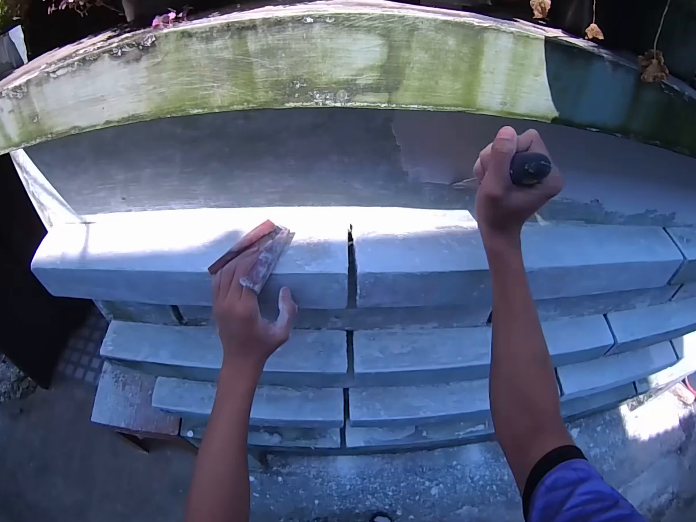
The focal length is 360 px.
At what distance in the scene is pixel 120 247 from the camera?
42.4cm

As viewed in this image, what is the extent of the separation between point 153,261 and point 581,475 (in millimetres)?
542

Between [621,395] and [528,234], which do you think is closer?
[528,234]

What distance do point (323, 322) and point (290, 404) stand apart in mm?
298

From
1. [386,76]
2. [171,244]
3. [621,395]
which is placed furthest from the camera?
[621,395]

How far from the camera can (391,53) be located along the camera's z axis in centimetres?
22.5

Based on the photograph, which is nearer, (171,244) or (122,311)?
(171,244)

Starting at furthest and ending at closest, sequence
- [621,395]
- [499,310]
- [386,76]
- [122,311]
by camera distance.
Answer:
[621,395] → [122,311] → [499,310] → [386,76]

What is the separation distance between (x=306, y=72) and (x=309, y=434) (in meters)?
1.028

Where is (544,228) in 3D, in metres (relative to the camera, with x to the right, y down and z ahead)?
(0.292, -0.046, 0.466)

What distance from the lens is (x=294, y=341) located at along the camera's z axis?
0.656 metres

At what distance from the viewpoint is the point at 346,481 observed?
1279 millimetres

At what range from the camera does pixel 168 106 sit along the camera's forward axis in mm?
250

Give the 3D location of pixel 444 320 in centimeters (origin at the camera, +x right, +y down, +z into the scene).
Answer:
(18.4, 11.5, 65.8)

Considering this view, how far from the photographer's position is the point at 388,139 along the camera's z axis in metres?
0.382

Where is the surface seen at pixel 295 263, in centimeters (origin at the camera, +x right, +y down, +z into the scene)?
(-6.2, 0.4, 41.7)

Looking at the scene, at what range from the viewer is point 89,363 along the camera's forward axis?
1.601 meters

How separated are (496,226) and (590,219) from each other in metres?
0.296

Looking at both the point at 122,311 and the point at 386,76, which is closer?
the point at 386,76

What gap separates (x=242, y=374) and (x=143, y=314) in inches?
15.08

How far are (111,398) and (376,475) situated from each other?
112.7 centimetres

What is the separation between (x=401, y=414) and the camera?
81.0 centimetres

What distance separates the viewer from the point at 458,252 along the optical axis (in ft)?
1.423
